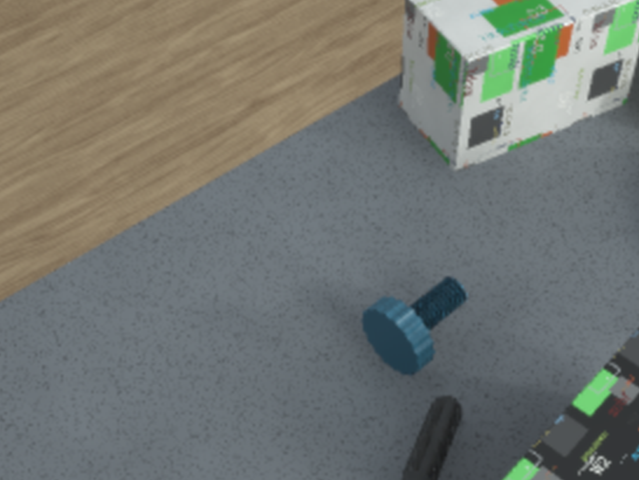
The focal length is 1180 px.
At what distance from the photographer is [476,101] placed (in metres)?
0.618

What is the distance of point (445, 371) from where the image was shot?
56.9 centimetres

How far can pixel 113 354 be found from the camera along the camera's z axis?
1.894ft

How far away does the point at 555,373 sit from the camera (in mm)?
567

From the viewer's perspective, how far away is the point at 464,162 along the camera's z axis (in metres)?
0.651

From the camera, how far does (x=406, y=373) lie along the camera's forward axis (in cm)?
56.1

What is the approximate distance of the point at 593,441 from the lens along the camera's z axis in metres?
0.459
